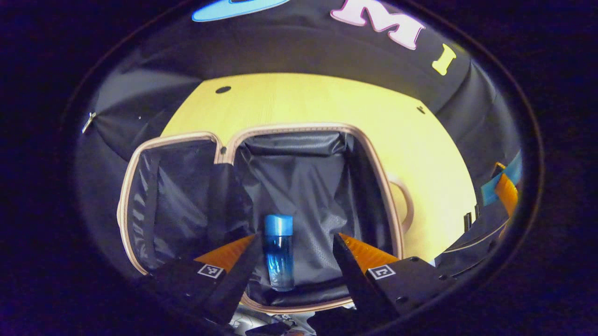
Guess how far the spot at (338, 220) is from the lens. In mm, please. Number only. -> 219
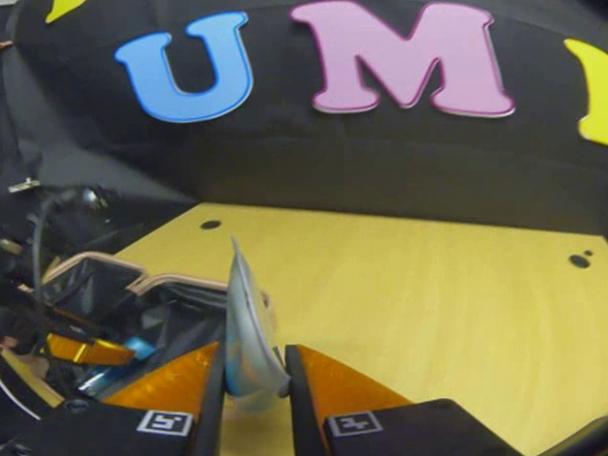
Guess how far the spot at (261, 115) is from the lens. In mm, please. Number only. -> 599
